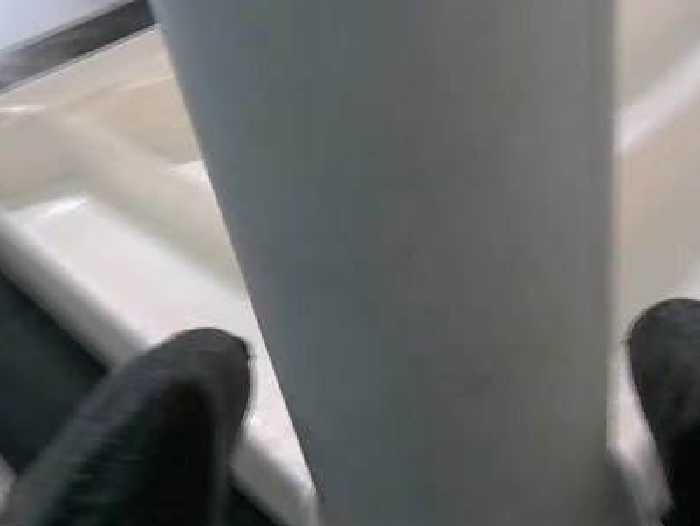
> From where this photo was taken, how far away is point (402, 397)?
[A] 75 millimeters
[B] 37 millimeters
[A] 75 millimeters
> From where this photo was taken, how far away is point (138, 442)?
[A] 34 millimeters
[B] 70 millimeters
[B] 70 millimeters
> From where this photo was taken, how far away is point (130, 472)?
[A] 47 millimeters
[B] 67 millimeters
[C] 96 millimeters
[B] 67 millimeters
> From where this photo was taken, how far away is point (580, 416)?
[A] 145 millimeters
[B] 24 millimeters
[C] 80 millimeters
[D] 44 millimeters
[C] 80 millimeters
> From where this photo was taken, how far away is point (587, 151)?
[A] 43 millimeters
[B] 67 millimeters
[B] 67 millimeters
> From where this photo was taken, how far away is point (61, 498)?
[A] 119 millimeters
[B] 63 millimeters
[B] 63 millimeters
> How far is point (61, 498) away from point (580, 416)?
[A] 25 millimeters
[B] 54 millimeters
[B] 54 millimeters
